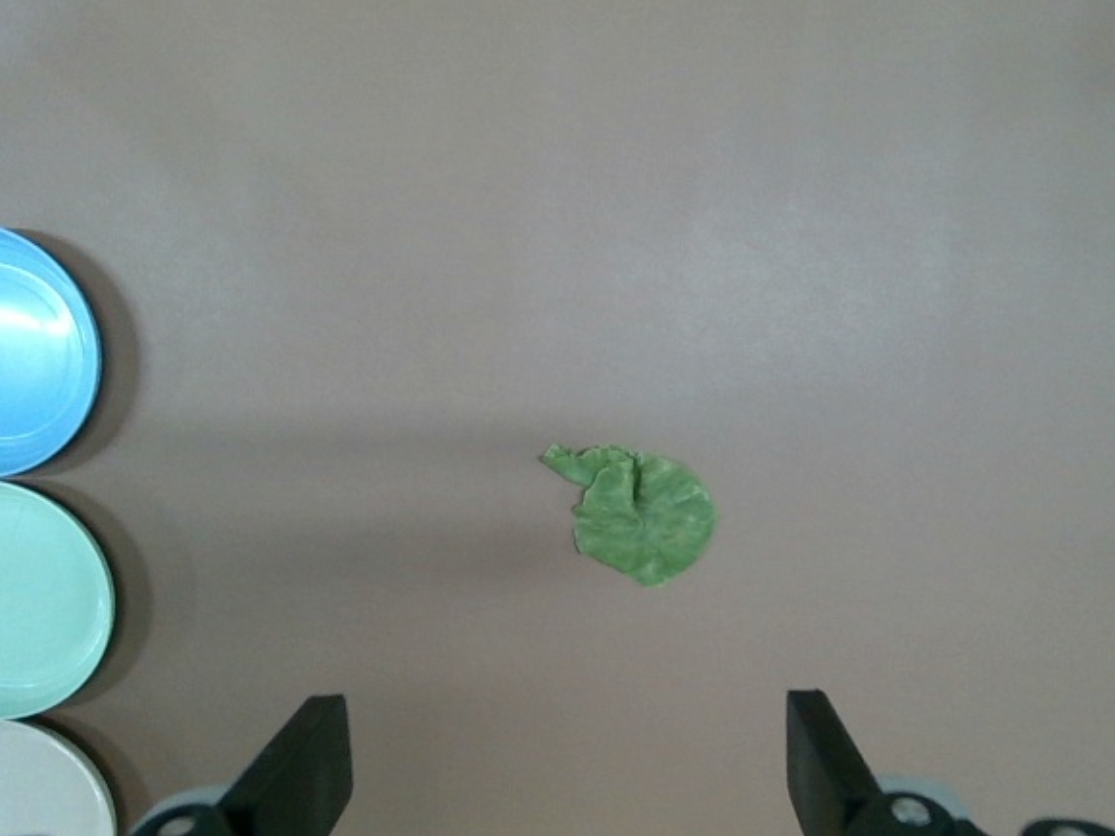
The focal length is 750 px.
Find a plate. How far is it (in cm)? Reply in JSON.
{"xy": [48, 332], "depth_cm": 58.4}
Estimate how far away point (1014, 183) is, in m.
0.559
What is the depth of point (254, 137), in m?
0.572
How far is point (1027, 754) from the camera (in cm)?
60.8
